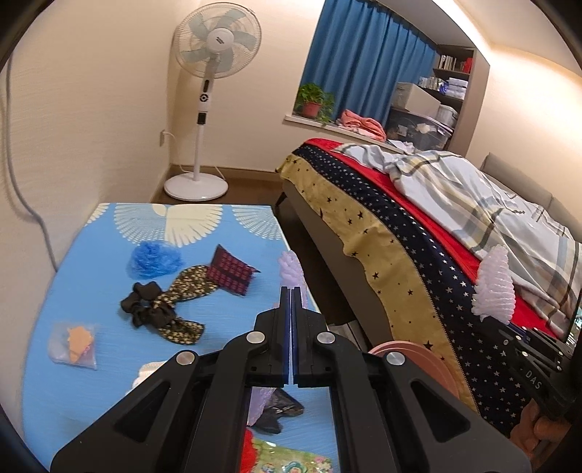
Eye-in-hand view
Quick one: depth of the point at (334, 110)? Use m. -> 1.96 m.
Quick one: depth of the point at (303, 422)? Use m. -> 0.19 m.
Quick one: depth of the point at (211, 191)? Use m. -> 1.20 m.
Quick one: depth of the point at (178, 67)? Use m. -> 0.90 m.
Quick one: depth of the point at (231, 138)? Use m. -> 1.34 m.
